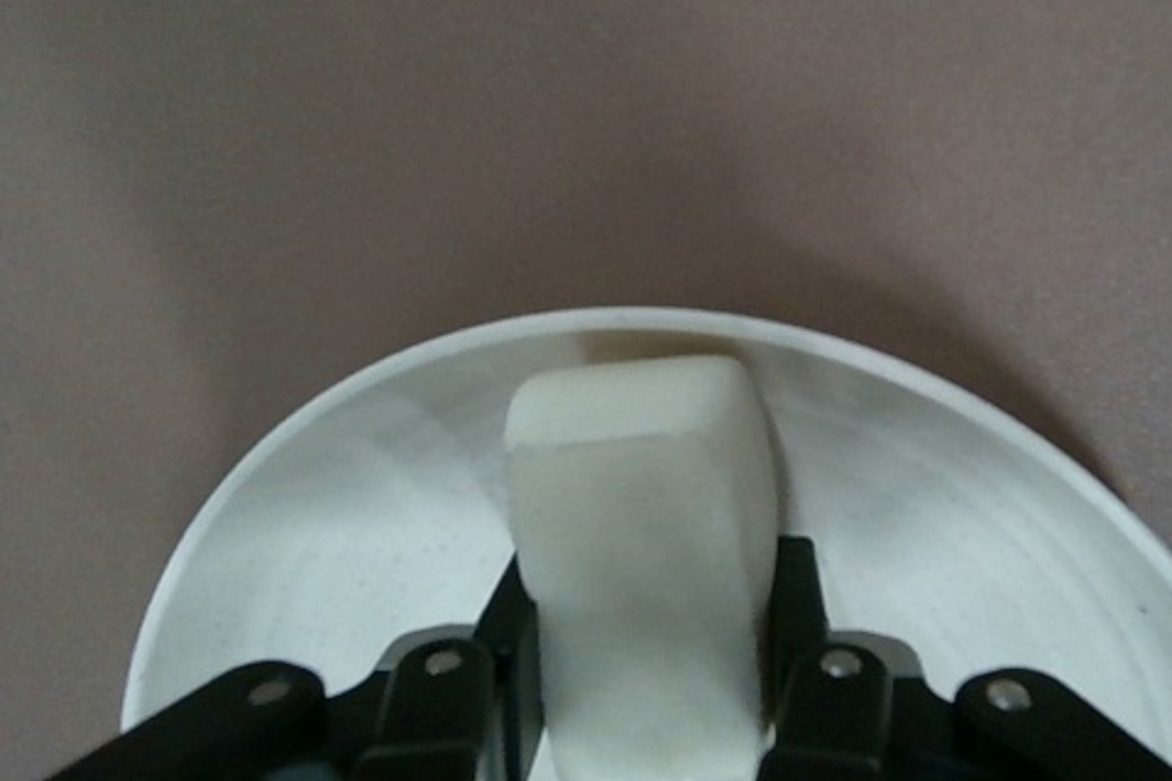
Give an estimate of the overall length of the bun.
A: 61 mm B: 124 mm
A
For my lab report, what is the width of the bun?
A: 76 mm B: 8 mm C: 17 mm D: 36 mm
D
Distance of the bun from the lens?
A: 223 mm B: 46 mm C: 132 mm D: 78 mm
C
